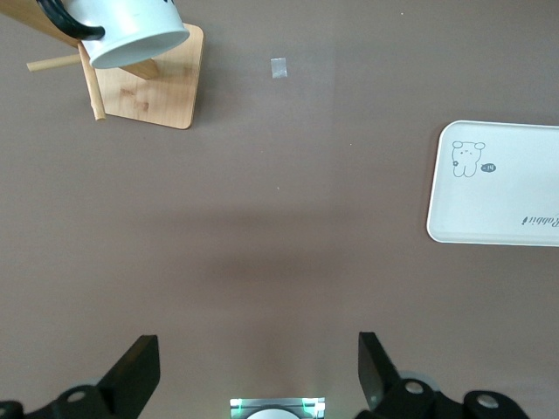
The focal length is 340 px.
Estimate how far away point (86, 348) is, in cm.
64.9
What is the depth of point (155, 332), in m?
0.647
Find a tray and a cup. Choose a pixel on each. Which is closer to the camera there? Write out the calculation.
Tray: pixel (495, 179), depth: about 61.0 cm
Cup: pixel (120, 32), depth: about 27.1 cm
Compare the depths: 27.1 < 61.0
Closer to the camera: cup
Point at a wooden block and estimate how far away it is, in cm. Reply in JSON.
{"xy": [162, 100], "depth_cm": 55.0}
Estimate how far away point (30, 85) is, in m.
0.540
